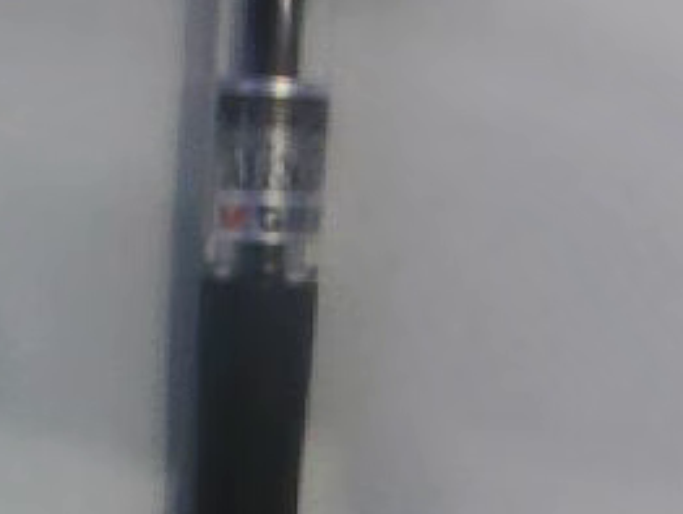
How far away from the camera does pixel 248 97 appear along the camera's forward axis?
11.9 centimetres

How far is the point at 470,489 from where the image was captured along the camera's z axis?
0.131 metres

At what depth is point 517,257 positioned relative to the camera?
12.9 centimetres

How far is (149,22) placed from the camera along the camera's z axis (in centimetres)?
12.8

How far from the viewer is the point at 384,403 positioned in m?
0.131

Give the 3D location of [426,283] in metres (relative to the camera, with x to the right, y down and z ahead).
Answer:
(0.008, 0.003, 0.130)

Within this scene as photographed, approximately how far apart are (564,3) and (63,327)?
2.32 inches

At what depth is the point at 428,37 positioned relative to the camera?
0.128 m

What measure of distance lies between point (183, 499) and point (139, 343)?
1.7cm

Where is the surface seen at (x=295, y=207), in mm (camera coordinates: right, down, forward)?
(-4, -5, 120)

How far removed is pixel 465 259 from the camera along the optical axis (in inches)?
5.10

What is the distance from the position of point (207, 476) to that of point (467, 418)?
0.027m

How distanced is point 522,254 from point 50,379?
0.050 meters

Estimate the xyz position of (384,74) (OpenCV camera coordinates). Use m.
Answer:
(0.004, -0.018, 0.128)

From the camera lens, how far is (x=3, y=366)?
0.430 feet

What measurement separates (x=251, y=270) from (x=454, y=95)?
0.027 metres

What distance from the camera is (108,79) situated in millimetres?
129

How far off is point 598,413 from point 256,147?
0.143 feet
